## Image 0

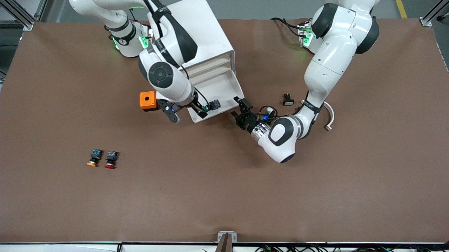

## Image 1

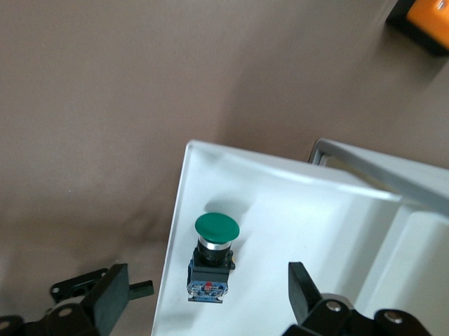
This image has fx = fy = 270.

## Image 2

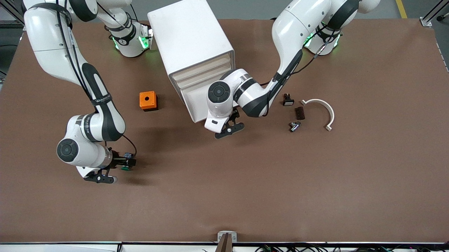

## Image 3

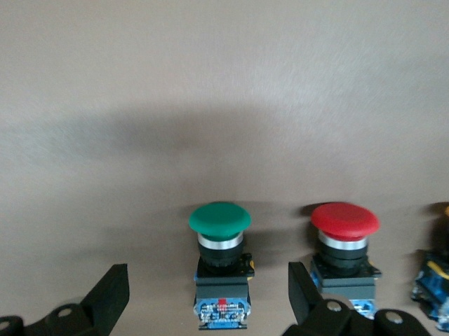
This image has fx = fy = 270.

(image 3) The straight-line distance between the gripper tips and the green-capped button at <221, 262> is 0.4 inches.
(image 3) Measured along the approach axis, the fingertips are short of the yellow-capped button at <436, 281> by 0.3 inches.
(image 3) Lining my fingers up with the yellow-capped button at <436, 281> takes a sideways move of 5.8 inches to the right.
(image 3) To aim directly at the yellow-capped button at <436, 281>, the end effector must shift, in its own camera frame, down.
